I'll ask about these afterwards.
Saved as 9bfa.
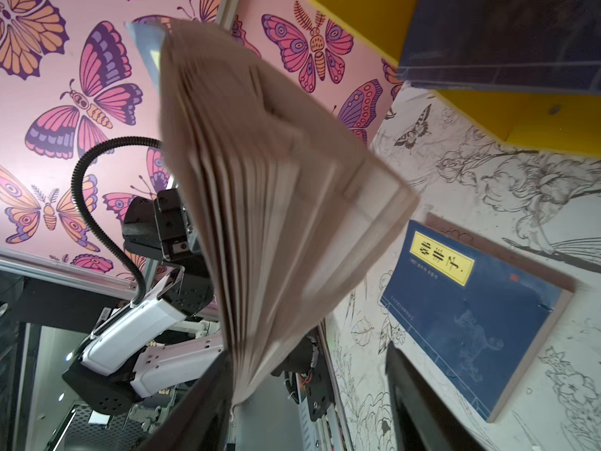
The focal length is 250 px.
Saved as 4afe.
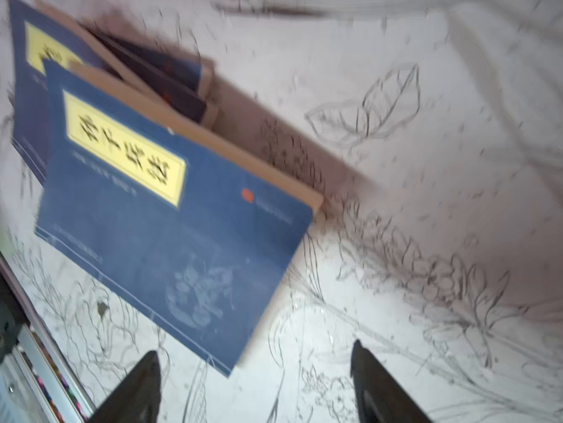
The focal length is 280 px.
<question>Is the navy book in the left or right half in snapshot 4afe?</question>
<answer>Left</answer>
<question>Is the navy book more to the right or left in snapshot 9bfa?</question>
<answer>Right</answer>
